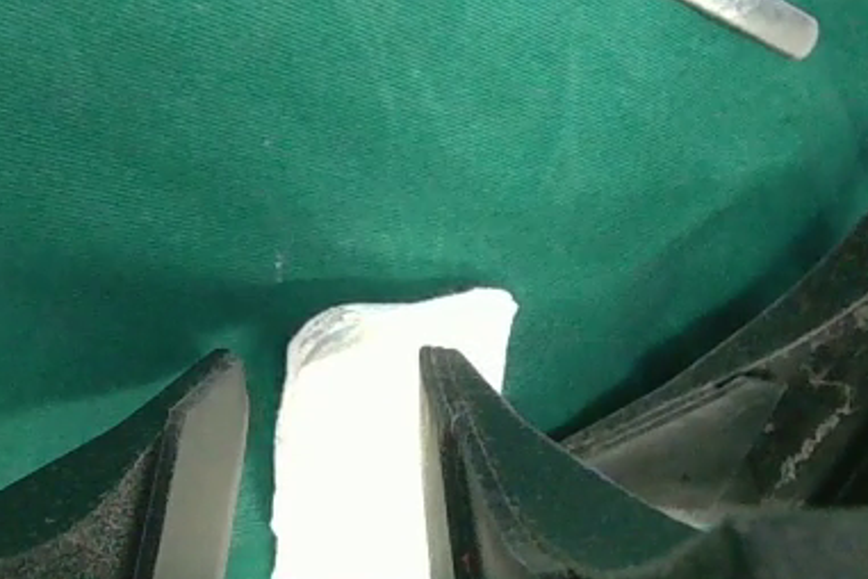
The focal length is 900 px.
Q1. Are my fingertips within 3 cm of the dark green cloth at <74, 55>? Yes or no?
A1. No.

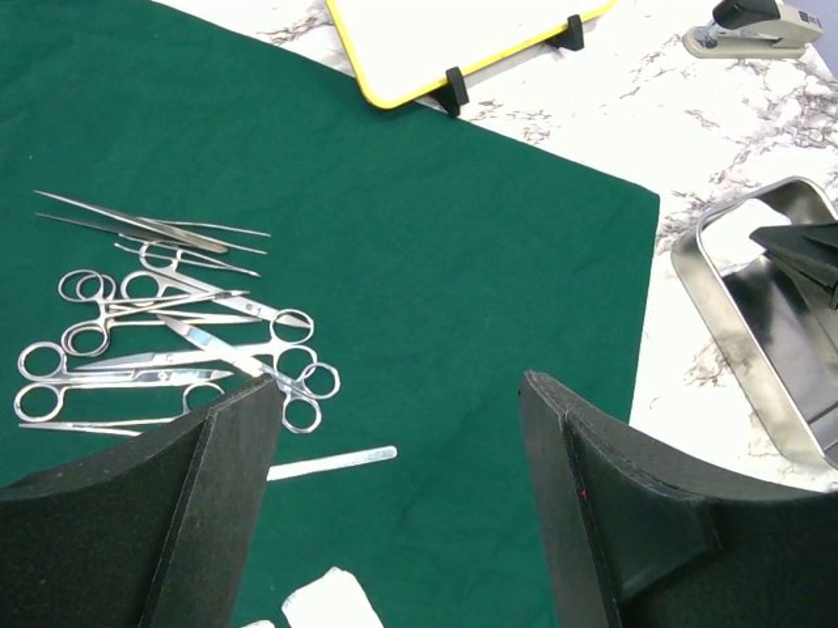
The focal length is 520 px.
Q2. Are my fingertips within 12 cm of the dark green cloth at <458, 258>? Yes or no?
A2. No.

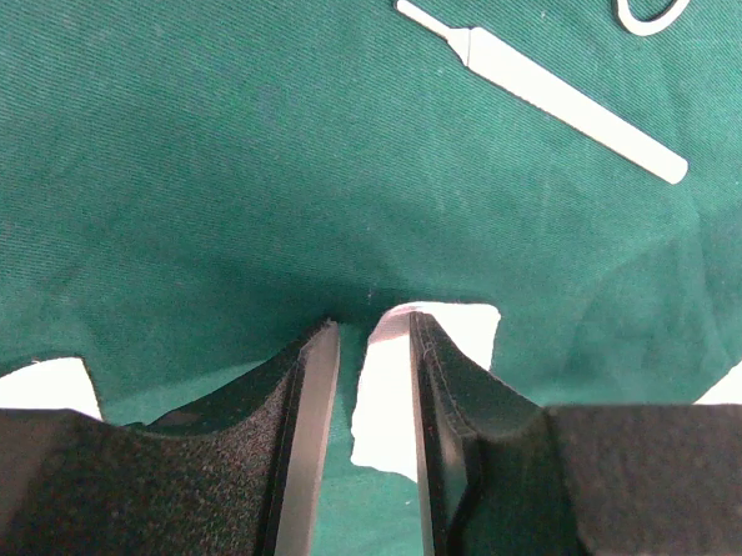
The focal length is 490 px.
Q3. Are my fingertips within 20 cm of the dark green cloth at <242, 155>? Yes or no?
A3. Yes.

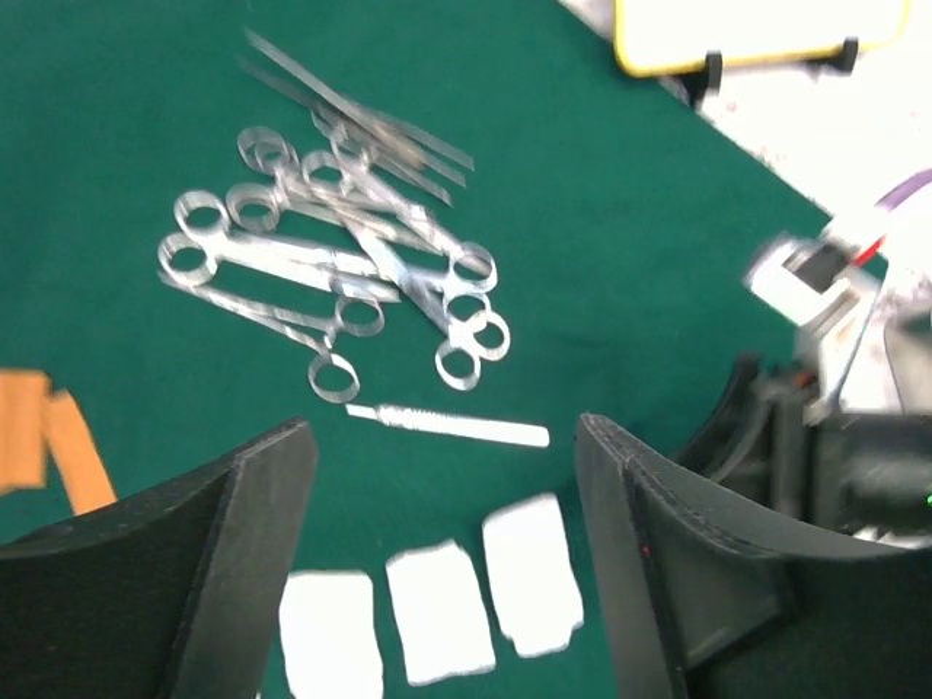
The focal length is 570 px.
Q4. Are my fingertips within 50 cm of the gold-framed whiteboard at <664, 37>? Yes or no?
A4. Yes.

